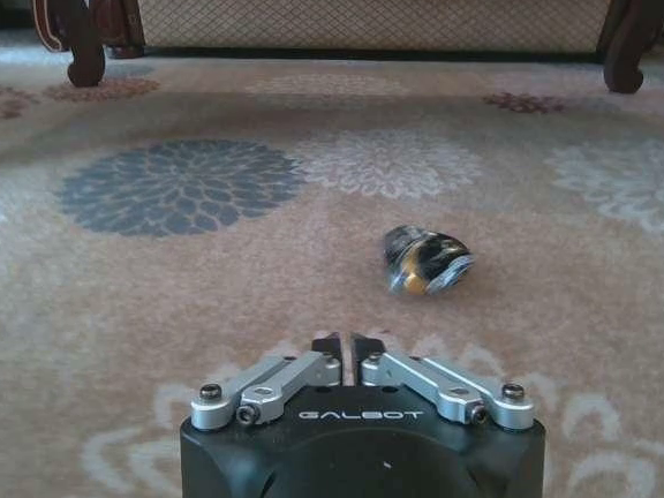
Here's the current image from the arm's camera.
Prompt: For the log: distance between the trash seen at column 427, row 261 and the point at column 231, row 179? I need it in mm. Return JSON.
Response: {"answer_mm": 382}

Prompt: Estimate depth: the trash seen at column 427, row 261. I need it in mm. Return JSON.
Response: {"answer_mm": 444}

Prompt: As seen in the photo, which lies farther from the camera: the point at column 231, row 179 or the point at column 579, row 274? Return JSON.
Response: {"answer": "point at column 231, row 179"}

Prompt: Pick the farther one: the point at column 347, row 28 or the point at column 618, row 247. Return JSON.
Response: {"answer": "point at column 347, row 28"}

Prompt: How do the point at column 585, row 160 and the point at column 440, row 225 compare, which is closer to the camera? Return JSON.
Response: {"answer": "point at column 440, row 225"}

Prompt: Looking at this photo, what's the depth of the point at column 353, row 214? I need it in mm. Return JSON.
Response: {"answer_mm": 609}

